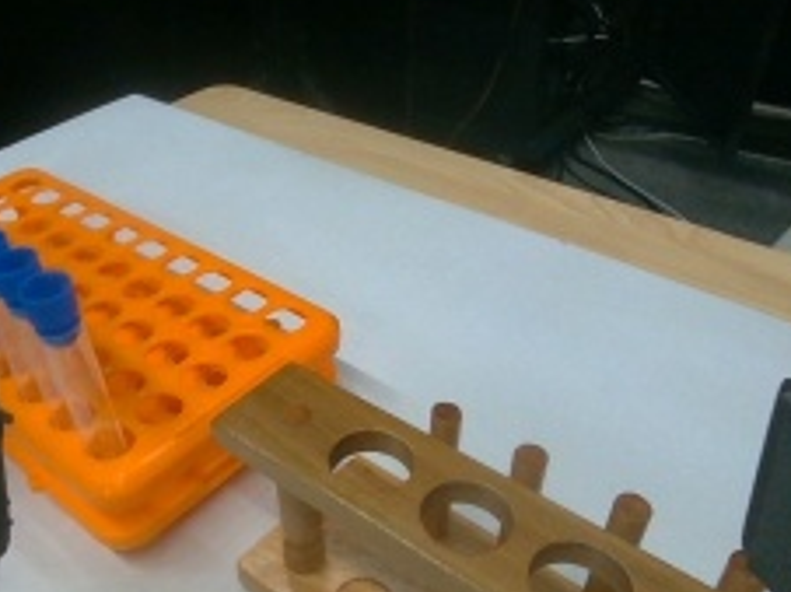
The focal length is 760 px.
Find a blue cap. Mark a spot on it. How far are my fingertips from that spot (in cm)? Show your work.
Where the fingertips would meet: at (356, 407), depth: about 11.2 cm
Blue cap: at (47, 292), depth: about 22.7 cm
Ahead = object depth - fingertip depth = 22.7 - 11.2 = 11.5 cm
Right of the fingertips: about -8.3 cm
Down from the fingertips: about -2.8 cm
Total distance = sqrt(ahead^2 + right^2 + down^2) = sqrt(11.5^2 + (-8.3)^2 + (-2.8)^2) = 14.5 cm
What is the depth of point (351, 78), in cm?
162.7
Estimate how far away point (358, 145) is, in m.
0.590
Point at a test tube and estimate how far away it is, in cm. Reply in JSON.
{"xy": [68, 373], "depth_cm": 23.9}
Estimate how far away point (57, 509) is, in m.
0.308
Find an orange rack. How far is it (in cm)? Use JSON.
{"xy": [197, 327], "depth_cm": 32.2}
